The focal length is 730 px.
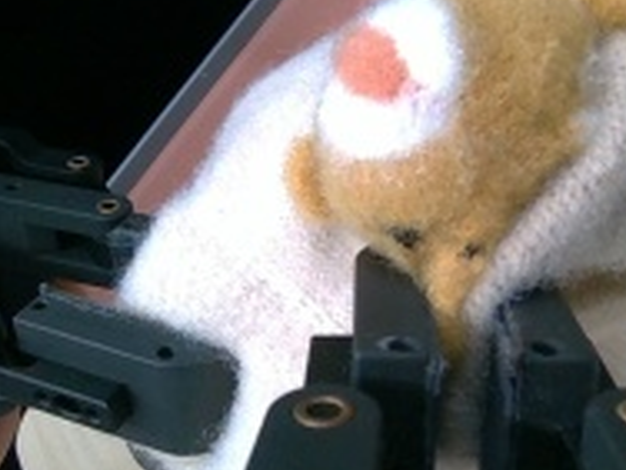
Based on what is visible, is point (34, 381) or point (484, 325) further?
point (34, 381)

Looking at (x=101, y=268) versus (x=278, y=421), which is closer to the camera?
(x=278, y=421)

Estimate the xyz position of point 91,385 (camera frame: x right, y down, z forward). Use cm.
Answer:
(-3.9, 2.6, 13.0)

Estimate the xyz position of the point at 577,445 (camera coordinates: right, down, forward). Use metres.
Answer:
(0.028, 0.022, 0.073)

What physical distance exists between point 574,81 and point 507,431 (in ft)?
0.14

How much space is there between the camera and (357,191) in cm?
9.1

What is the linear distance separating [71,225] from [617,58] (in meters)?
0.13

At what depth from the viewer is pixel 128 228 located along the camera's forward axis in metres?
0.17

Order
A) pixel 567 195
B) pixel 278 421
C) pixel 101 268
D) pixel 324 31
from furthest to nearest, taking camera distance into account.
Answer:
pixel 324 31
pixel 101 268
pixel 567 195
pixel 278 421

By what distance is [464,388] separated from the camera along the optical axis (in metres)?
0.09

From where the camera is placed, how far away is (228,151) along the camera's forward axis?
0.12 metres

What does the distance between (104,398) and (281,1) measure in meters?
0.30

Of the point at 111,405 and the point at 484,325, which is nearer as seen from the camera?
the point at 484,325

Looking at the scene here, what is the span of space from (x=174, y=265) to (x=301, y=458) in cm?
6.9

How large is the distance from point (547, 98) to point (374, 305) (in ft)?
0.10

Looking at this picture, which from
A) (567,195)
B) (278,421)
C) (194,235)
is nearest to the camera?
(278,421)

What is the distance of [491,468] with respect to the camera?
8.2 cm

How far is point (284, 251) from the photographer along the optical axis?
10.8 centimetres

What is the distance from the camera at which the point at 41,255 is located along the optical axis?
0.18 m

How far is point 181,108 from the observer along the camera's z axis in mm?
387

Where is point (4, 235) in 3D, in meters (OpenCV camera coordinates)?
(-0.072, 0.000, 0.175)

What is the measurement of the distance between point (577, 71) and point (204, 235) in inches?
2.47

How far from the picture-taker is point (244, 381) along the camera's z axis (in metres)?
0.11
